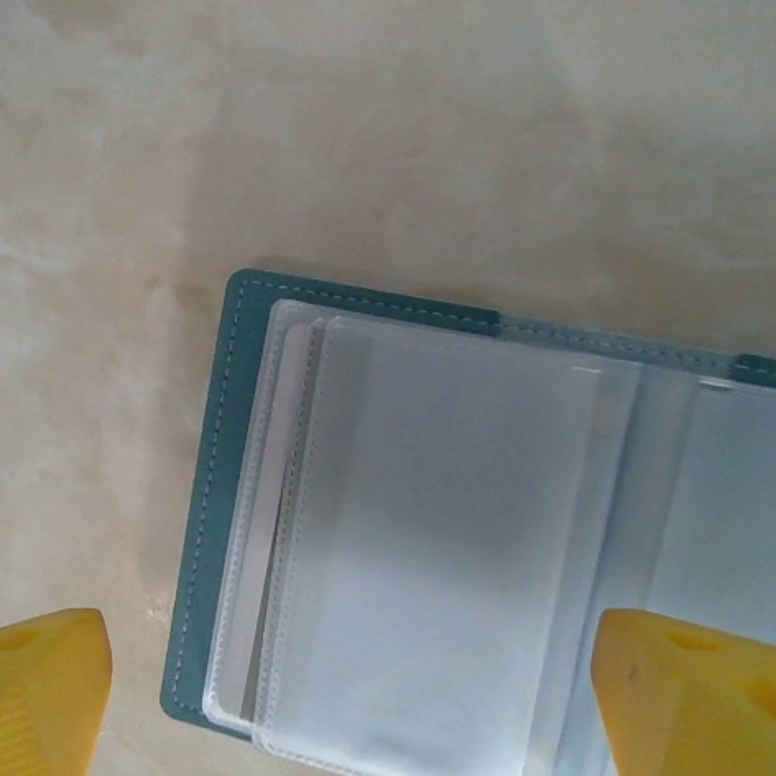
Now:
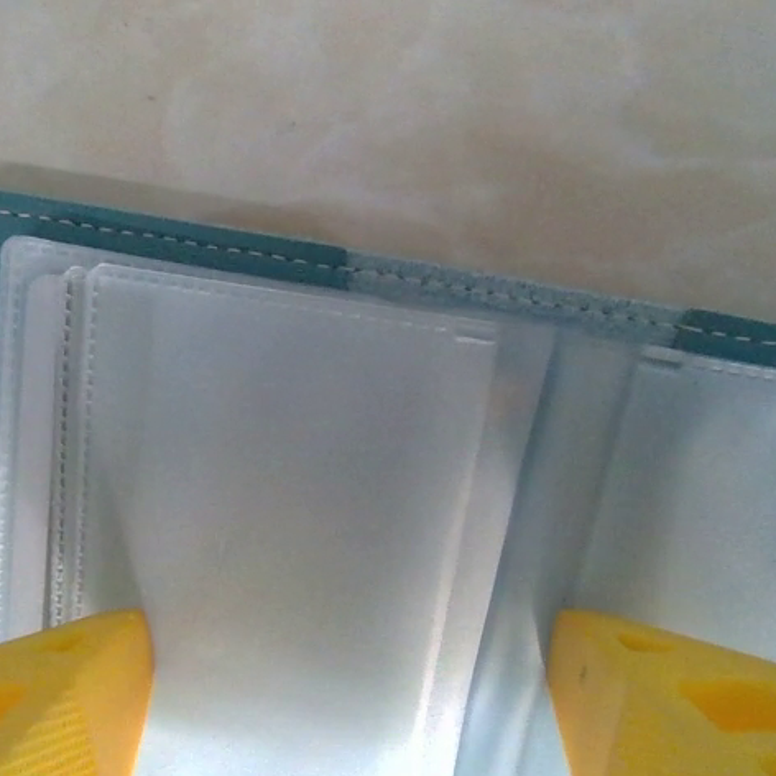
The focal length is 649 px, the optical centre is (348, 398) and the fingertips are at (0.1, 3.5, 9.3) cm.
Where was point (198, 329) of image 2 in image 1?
[399, 361]
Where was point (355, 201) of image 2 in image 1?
[511, 284]
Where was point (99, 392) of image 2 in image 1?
[325, 409]
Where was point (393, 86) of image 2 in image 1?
[543, 211]
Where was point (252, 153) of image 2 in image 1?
[440, 251]
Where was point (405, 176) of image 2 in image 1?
[547, 269]
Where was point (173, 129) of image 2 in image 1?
[391, 235]
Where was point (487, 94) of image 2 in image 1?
[607, 217]
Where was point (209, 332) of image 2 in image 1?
[406, 364]
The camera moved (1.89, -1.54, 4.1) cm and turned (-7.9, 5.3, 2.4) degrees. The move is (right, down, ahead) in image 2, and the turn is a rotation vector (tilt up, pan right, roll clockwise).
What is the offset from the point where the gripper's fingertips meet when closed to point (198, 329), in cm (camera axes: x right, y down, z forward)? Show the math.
In image 1: (399, 361)
Lens distortion: small
Without the rotation = (399, 361) rotated by (7.9, -5.3, -2.4) degrees = (336, 269)
Disparity in x = 336 − 198 = 138 px
Pixels from centre = 336 − 348 = -12 px
Depth = (focal length × move right − pixels from centre × move ahead) / disparity = (649 × 1.89 − (-12) × 4.1) / 138 = (1226.61 − (-49.2)) / 138 = 1275.81 / 138 = 9.2 cm
Right of the camera = (x − centre x) × depth / focal length = (198 − 348) × 9.2 / 649 = -2.1 cm
Down from the camera = (y − centre y) × depth / focal length = (329 − 398) × 9.2 / 649 = -1.0 cm
Offset = (right, down, depth) − fingertips = (-2.1, -1.0, 9.2) − (0.1, 3.5, 9.3) = (-2.2, -4.5, -0.1) cm
Between the fingers? no
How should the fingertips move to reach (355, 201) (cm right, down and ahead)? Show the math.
In image 1: (511, 284)
Lens distortion: small
Without the rotation = (511, 284) rotated by (7.9, -5.3, -2.4) degrees = (446, 186)
Disparity in x = 446 − 355 = 91 px
Pixels from centre = 446 − 348 = 98 px
Depth = (focal length × move right − pixels from centre × move ahead) / disparity = (649 × 1.89 − 98 × 4.1) / 91 = (1226.61 − 401.8) / 91 = 824.81 / 91 = 9.1 cm
Right of the camera = (x − centre x) × depth / focal length = (355 − 348) × 9.1 / 649 = 0.1 cm
Down from the camera = (y − centre y) × depth / focal length = (201 − 398) × 9.1 / 649 = -2.8 cm
Offset = (right, down, depth) − fingertips = (0.1, -2.8, 9.1) − (0.1, 3.5, 9.3) = (0.0, -6.3, -0.2) cm
Between the fingers? no
